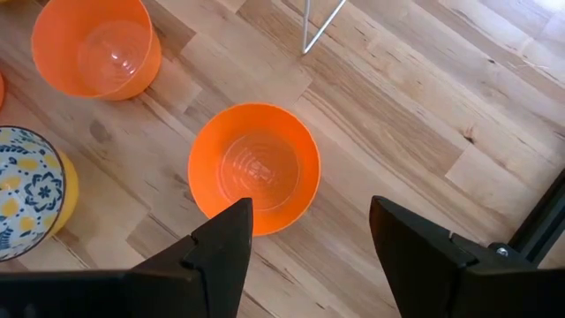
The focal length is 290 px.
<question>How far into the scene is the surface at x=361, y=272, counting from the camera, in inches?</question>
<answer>11.4 in, roughly.</answer>
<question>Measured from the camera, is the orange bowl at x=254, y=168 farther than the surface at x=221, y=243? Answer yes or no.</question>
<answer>yes</answer>
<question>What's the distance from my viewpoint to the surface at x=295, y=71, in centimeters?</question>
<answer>I'd estimate 31.5 cm.</answer>
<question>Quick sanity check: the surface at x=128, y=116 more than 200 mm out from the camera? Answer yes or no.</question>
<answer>yes</answer>
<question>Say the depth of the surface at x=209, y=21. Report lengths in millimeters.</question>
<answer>About 324 mm.</answer>
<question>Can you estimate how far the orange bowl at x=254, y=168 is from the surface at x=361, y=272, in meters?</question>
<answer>The distance is about 0.152 m.</answer>
